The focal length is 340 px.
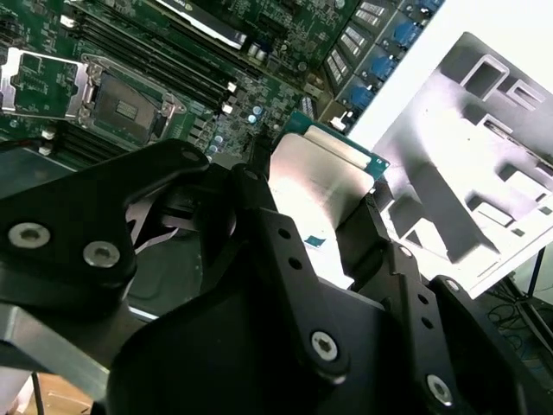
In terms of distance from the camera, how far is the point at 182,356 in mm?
58

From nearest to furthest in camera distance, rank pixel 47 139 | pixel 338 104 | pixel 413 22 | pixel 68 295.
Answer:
pixel 68 295
pixel 413 22
pixel 338 104
pixel 47 139

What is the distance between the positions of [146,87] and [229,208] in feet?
0.875

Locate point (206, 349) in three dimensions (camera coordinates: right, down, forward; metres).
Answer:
(-0.013, 0.026, 0.061)

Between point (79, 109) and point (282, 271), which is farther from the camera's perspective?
point (79, 109)

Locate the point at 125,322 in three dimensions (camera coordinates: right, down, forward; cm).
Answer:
(-2.9, 2.3, 6.7)

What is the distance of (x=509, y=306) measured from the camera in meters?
1.650

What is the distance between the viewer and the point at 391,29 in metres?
0.194

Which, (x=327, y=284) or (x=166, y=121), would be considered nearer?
(x=327, y=284)

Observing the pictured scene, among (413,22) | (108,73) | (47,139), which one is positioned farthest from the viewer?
(47,139)

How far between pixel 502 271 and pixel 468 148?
0.710ft

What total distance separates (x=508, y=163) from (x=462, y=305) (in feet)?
1.123

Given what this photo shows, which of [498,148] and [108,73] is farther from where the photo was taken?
[498,148]

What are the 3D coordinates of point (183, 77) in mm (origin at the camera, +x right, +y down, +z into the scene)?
(-85, -119, 316)

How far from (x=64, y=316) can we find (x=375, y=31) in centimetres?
21.6

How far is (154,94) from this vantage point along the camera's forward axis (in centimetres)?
32.5

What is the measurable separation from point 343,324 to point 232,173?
0.059 m

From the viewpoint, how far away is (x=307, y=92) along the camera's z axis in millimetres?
257

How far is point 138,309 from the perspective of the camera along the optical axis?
277 millimetres

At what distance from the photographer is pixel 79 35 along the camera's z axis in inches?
11.62

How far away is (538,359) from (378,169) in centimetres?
234.5

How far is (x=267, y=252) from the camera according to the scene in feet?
0.263

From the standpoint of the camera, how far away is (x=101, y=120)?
340 mm
